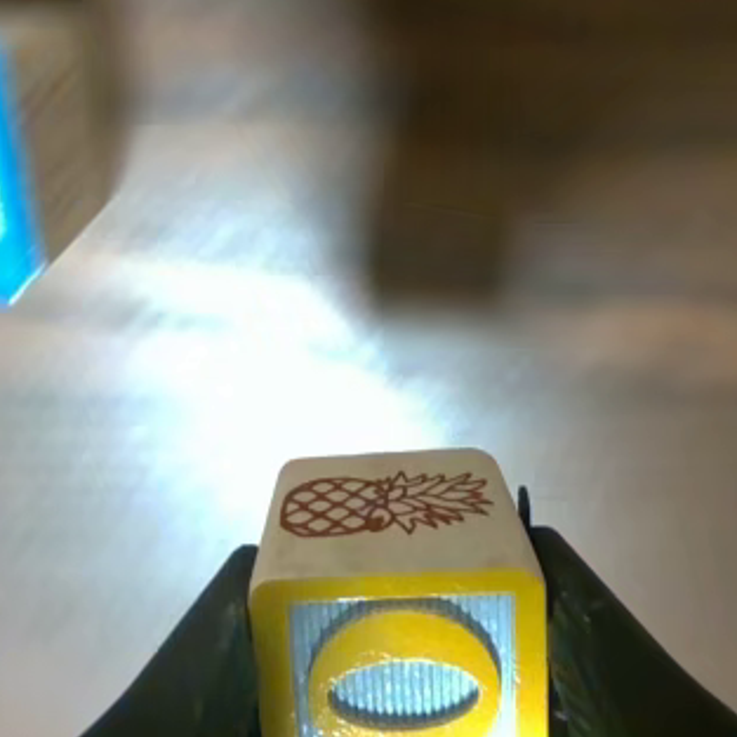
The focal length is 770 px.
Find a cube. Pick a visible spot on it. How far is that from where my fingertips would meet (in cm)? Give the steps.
Where the fingertips would meet: pixel (374, 600), depth ≈ 9.5 cm
Cube: pixel (396, 594), depth ≈ 7.8 cm
Forward = object depth − fingertip depth = 7.8 − 9.5 = -1.7 cm
Right of the fingertips ≈ 0.2 cm
Down from the fingertips ≈ -0.7 cm
Distance = √(forward² + right² + down²) = √((-1.7)² + 0.2² + (-0.7)²) = 1.8 cm
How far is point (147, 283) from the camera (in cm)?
12.7
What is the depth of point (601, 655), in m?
0.064
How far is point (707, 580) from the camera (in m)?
0.157
